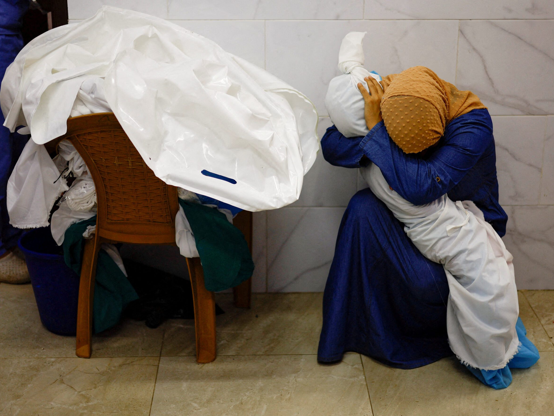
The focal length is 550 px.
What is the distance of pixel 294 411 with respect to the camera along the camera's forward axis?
158cm

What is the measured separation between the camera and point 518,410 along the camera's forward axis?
1588mm

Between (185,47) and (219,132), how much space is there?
406mm

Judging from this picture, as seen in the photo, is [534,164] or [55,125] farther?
[534,164]

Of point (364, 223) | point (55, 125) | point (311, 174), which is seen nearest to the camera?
point (55, 125)

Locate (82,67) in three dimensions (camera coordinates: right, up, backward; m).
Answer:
(-0.55, 0.39, -1.55)

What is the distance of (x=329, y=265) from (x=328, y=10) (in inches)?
37.8

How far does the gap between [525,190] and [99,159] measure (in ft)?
5.15

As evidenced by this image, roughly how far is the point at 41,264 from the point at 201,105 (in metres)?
0.80

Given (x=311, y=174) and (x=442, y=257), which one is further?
(x=311, y=174)

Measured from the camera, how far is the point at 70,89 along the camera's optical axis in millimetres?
1466

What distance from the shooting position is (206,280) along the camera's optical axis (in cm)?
165

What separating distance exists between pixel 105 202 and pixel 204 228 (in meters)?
0.31

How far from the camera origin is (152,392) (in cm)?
164

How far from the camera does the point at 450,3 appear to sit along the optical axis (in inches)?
75.5

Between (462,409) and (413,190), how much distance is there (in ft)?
2.14

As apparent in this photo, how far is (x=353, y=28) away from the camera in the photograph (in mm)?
1932

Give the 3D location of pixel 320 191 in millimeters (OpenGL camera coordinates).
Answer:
(167, 61, -2106)

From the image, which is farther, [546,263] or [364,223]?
[546,263]

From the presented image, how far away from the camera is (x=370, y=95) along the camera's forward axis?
62.0 inches

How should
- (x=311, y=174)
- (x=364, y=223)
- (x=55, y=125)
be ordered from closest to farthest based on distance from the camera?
1. (x=55, y=125)
2. (x=364, y=223)
3. (x=311, y=174)

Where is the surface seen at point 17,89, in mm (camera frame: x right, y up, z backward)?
(-749, 340, -1588)

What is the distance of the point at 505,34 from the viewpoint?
1.95 metres
